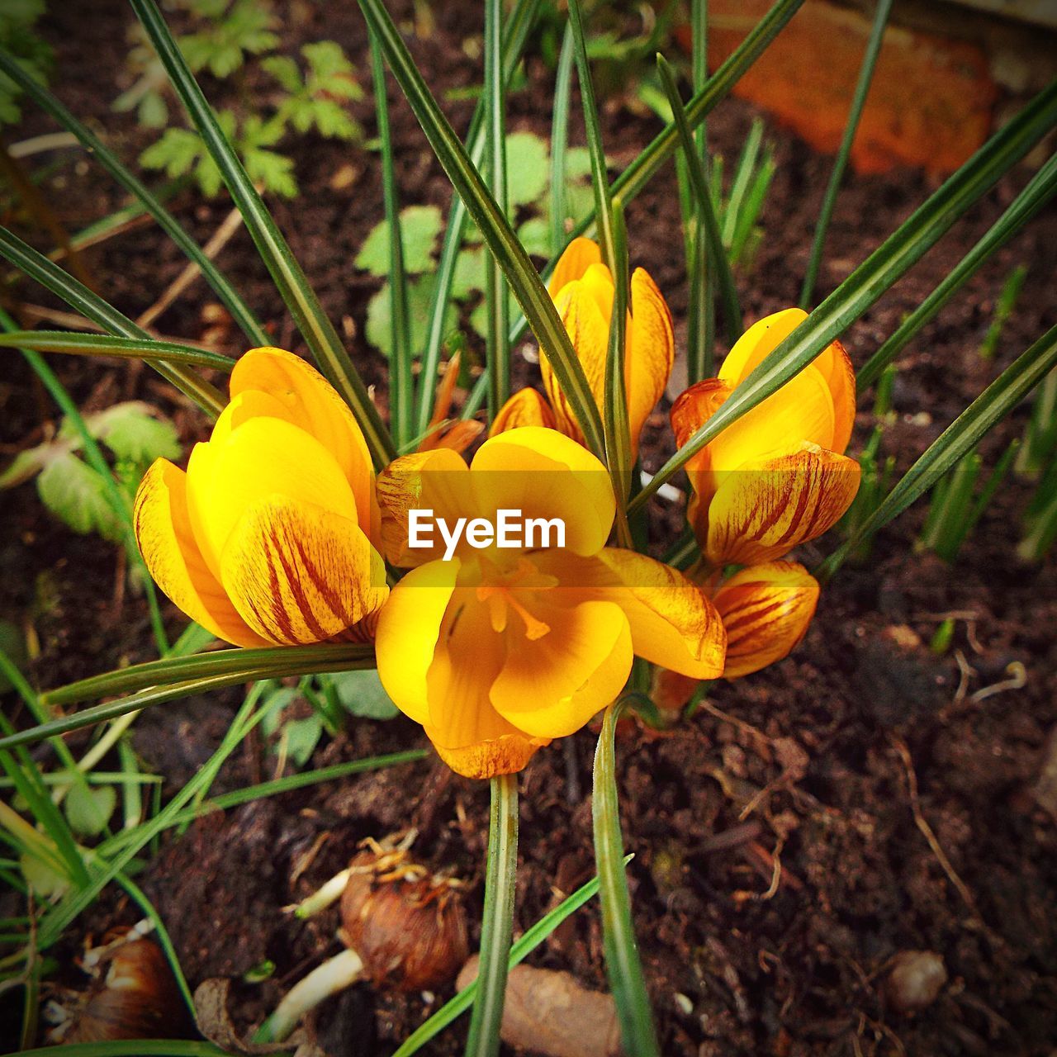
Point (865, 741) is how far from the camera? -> Along the camera's viewing axis, point (865, 741) is 24.7 centimeters out.
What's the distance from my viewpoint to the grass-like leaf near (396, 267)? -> Measured from the camera, the grass-like leaf near (396, 267) is 21.1 centimeters away.
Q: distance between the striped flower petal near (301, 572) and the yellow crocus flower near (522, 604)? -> Taking depth into account, the striped flower petal near (301, 572) and the yellow crocus flower near (522, 604) are 3.7 centimeters apart.
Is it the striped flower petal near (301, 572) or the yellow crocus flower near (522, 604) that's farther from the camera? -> When the striped flower petal near (301, 572) and the yellow crocus flower near (522, 604) are compared by camera distance, the farther is the yellow crocus flower.
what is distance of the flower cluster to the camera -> Looking through the camera, the flower cluster is about 17.1 centimeters away.
